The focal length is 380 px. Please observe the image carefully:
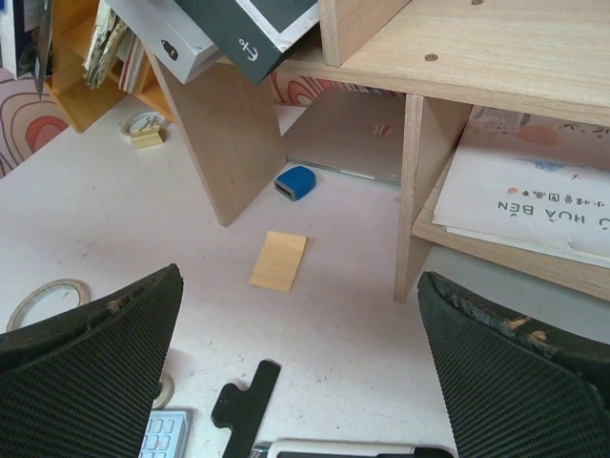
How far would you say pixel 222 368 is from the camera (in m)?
0.380

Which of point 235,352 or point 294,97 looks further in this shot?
point 294,97

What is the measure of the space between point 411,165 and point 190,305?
299 mm

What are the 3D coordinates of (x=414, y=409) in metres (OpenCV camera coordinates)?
(0.097, 0.156, 0.331)

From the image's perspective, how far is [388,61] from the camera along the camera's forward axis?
0.238 metres

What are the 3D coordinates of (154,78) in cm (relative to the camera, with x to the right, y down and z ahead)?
(-24.6, -25.5, 62.0)

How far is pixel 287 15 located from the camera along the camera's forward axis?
0.217 m

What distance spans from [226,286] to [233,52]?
28.3cm

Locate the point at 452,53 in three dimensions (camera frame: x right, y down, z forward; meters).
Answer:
(0.092, -0.112, 0.234)

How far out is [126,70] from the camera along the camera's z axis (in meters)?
0.561

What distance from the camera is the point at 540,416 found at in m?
0.074

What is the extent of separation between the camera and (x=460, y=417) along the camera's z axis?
11.1cm

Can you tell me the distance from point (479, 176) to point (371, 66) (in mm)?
144

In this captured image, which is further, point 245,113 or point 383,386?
point 245,113

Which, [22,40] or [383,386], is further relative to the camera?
[22,40]

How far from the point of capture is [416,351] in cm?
36.5

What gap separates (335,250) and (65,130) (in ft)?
2.128

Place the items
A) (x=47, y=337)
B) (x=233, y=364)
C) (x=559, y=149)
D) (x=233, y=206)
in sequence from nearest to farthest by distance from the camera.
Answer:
1. (x=47, y=337)
2. (x=559, y=149)
3. (x=233, y=364)
4. (x=233, y=206)

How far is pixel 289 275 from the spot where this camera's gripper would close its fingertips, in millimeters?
294

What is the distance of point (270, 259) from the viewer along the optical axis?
0.459 meters

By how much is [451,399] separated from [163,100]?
646 millimetres

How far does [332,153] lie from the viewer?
57.1cm

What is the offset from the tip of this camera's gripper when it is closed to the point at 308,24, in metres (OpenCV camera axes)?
(0.004, -0.141, 0.073)

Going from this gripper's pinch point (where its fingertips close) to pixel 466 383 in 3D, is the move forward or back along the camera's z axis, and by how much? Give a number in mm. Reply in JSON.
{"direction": "back", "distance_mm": 42}

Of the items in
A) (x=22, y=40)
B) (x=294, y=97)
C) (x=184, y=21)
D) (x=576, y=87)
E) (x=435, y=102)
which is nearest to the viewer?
(x=576, y=87)

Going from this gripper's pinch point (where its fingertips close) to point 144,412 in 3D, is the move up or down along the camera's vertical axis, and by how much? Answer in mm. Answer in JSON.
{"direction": "down", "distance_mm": 38}

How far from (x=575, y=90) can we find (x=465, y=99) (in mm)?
52
